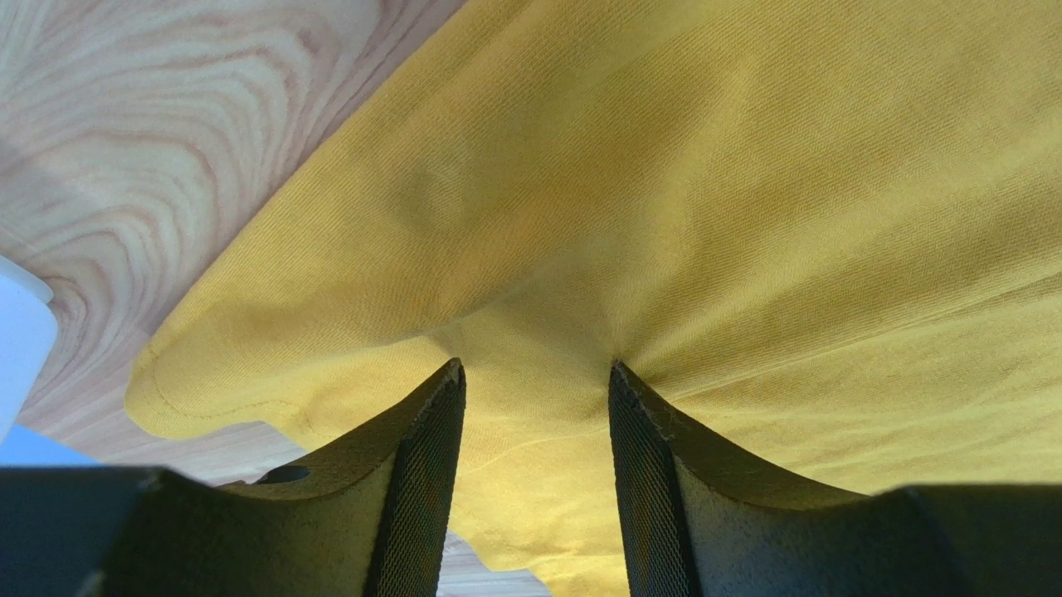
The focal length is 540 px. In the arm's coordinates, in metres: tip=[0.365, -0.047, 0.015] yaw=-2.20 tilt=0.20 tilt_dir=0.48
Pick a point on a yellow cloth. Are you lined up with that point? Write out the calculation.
Yellow cloth: pixel (720, 191)
Going straight down, the gripper lands at: (536, 370)
Offset right in the picture ≈ 0.035 m
Offset up in the picture ≈ 0.062 m
Picture right, in the arm's axes = (cos(yaw), sin(yaw)) = (cos(-2.20), sin(-2.20)) = (-0.589, -0.808)
Picture up, in the arm's axes = (-sin(yaw), cos(yaw)) = (0.808, -0.589)
Move = offset right × picture right + offset up × picture up = 0.035 × (-0.589, -0.808) + 0.062 × (0.808, -0.589) = (0.029, -0.065) m
Goal = tip + move = (0.365, -0.047) + (0.029, -0.065) = (0.394, -0.112) m
Distance to move = √(0.029² + (-0.065)²) = 0.071 m
Lined up (within 0.02 m)? 0.071 ≥ 0.02, so no
